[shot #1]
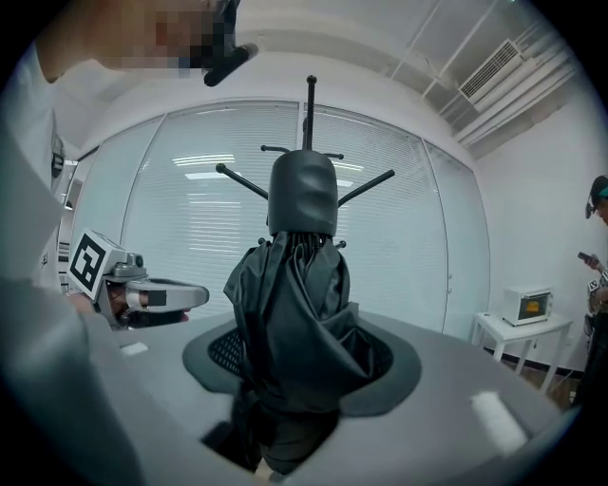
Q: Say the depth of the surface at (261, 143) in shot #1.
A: ~73.5 cm
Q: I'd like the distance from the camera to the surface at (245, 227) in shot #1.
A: ~65.9 cm
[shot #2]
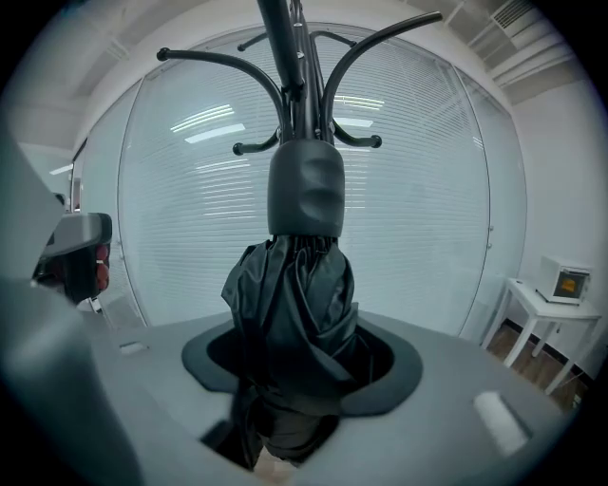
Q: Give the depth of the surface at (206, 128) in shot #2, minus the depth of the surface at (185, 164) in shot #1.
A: -21.8 cm
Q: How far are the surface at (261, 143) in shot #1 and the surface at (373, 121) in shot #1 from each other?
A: ~90.4 cm
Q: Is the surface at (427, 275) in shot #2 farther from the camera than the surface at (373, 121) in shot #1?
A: no
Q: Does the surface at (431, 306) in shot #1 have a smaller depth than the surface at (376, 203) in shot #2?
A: no
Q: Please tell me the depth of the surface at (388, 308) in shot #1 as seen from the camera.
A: ~67.4 cm
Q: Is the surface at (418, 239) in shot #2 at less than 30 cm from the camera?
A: no
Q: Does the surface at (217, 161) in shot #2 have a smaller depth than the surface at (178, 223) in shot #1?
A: yes
